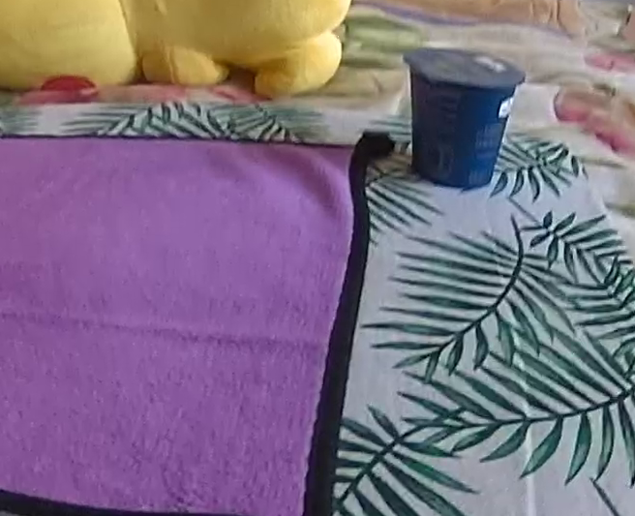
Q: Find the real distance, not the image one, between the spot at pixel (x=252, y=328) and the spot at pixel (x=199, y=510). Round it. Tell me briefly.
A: About 0.09 m, straight-line.
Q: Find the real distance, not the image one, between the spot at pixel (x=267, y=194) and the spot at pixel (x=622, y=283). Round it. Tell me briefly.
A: About 0.19 m, straight-line.
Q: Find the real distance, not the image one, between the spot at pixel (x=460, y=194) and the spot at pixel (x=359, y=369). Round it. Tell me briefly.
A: About 0.17 m, straight-line.
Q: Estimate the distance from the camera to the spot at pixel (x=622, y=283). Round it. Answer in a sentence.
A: Its depth is about 0.34 m.
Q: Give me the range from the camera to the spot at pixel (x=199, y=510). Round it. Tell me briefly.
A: Roughly 0.21 m from the viewpoint.
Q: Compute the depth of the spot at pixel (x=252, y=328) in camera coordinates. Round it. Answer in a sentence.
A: That's 0.28 m.
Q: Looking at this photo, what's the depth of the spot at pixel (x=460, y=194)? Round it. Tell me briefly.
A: Depth: 0.40 m.
